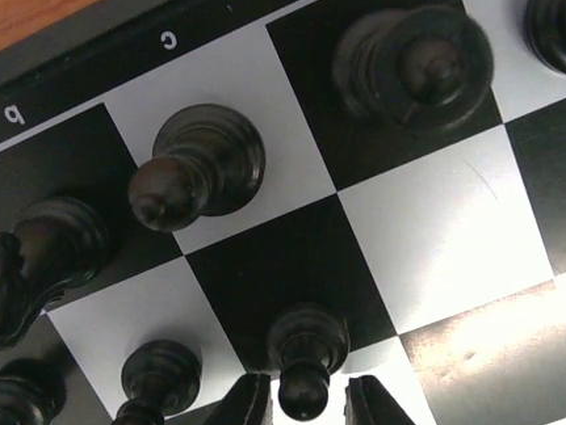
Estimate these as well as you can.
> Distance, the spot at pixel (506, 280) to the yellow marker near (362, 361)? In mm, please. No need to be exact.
No yellow marker in this image
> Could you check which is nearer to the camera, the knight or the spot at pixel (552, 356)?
The knight
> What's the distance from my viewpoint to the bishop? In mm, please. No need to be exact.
Roughly 66 millimetres
